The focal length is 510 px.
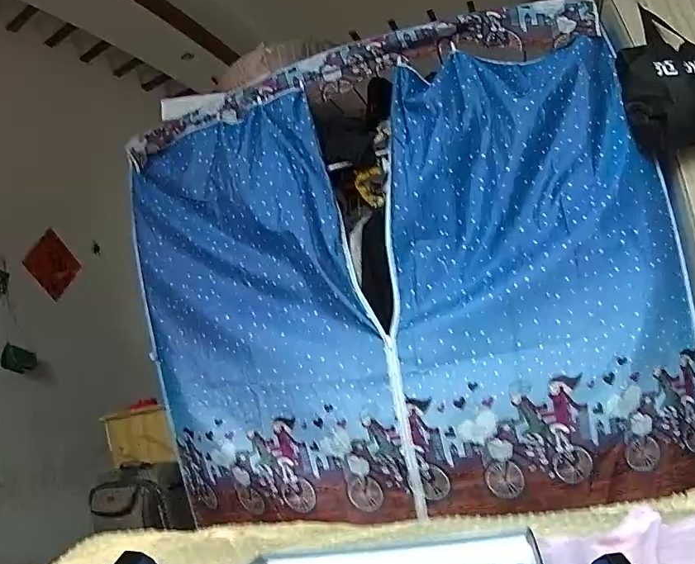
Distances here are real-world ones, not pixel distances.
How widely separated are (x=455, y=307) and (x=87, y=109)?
312.0 centimetres

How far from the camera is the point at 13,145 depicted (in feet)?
8.086

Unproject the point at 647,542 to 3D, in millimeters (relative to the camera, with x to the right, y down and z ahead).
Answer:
(299, 241, 389)

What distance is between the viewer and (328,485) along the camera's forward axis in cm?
127.3

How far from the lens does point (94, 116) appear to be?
10.459ft

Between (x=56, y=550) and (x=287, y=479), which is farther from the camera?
(x=56, y=550)

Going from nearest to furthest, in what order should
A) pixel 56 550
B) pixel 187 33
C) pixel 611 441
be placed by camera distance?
pixel 611 441 < pixel 56 550 < pixel 187 33

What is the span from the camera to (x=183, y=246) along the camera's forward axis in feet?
5.078

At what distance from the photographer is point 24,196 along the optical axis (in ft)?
8.123

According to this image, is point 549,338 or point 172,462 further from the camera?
point 172,462

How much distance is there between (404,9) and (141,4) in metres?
1.986

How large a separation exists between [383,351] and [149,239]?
0.881m

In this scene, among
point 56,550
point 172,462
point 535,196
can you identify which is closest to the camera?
point 535,196

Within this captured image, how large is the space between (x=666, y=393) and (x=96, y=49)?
3.873 meters

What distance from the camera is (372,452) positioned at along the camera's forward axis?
4.050 ft

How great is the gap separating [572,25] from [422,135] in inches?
22.78

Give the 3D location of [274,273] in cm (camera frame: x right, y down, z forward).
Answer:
(-20.0, -2.6, 140.8)

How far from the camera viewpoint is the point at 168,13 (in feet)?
9.884

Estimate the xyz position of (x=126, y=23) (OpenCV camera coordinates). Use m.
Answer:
(-1.456, -1.836, 2.889)

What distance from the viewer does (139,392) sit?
286.6 cm

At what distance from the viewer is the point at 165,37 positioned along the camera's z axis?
3.179 meters

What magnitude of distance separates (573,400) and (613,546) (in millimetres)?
695

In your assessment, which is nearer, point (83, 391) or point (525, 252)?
point (525, 252)
